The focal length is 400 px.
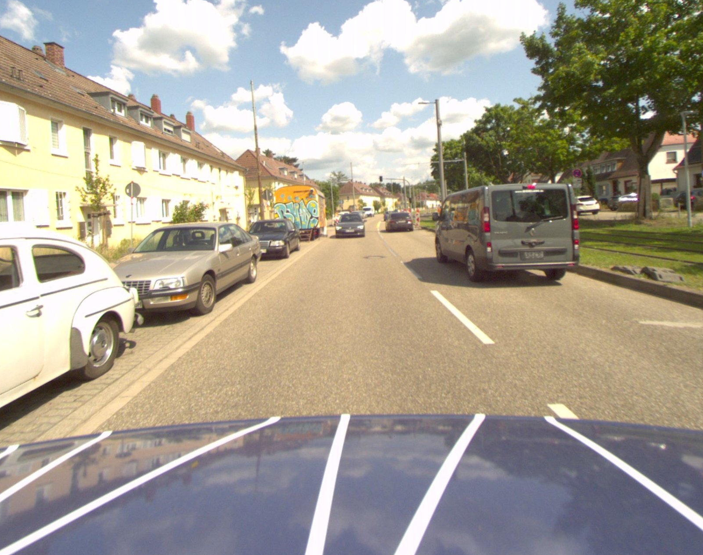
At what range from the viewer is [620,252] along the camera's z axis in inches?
477

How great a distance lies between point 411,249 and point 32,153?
14.7m

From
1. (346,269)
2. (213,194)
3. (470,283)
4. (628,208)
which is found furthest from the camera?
(628,208)

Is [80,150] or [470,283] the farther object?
[80,150]

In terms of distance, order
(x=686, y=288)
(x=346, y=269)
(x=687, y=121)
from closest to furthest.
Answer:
(x=686, y=288) → (x=346, y=269) → (x=687, y=121)

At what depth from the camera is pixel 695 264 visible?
9.58 metres

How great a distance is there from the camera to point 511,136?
112 ft

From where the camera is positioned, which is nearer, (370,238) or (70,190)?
(70,190)

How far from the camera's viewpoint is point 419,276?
10.2m

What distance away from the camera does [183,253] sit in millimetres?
8613

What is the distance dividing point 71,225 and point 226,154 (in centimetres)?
2359

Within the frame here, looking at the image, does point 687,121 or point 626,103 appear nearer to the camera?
point 687,121

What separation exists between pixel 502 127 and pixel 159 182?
103 feet

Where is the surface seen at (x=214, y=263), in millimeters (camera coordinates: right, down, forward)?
(-2324, -260, 6706)

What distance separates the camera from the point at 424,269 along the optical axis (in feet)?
36.5

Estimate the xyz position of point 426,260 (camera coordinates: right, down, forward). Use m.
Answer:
(2.39, -0.58, 12.87)

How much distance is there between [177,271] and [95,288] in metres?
1.95

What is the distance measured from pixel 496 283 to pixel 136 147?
66.4ft

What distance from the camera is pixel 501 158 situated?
3961 cm

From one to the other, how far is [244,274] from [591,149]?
30048 millimetres

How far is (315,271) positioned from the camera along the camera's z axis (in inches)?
455

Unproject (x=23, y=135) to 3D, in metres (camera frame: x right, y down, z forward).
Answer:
(-11.68, -5.01, 13.35)

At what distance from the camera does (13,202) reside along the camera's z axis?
13550mm
